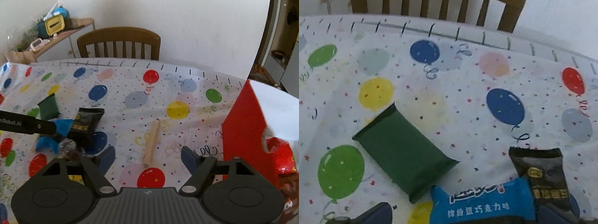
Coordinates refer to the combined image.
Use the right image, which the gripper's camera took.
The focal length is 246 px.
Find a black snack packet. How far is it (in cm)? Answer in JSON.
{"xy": [541, 174], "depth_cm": 19.9}
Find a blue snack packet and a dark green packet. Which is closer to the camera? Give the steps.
Blue snack packet: at (482, 223), depth ~ 16.0 cm
Dark green packet: at (403, 151), depth ~ 20.4 cm
Comparison: 16.0 < 20.4
Closer to the camera: blue snack packet
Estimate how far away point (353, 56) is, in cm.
27.0
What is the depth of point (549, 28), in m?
0.957
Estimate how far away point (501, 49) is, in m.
0.321
